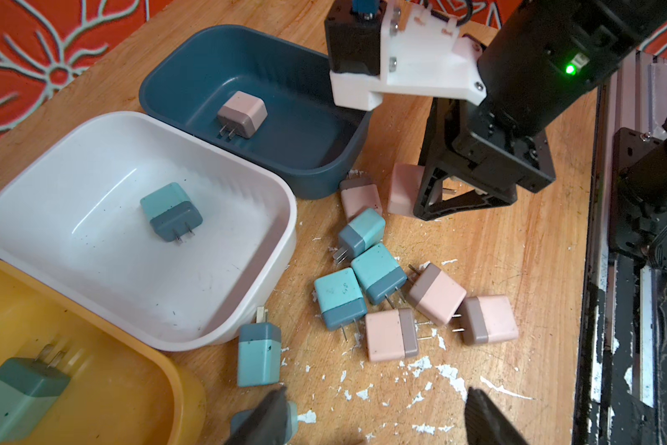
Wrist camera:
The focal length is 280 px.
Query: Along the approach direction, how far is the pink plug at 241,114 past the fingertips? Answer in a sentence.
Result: In the pointing direction, the distance still to close between the jaws and the pink plug at 241,114 is 312 mm.
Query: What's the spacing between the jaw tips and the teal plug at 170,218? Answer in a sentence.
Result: The Euclidean distance from the gripper fingertips to the teal plug at 170,218 is 287 mm.
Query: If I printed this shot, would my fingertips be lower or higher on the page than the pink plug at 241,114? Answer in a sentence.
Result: In the shot, the fingertips appear lower than the pink plug at 241,114.
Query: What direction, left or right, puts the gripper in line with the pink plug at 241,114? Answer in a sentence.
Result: Horizontally, the pink plug at 241,114 is offset from the gripper to the left.
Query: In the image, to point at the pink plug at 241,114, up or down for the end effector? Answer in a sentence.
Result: Judging by the wrist camera, the tool tip reaches alignment with the pink plug at 241,114 by moving up.
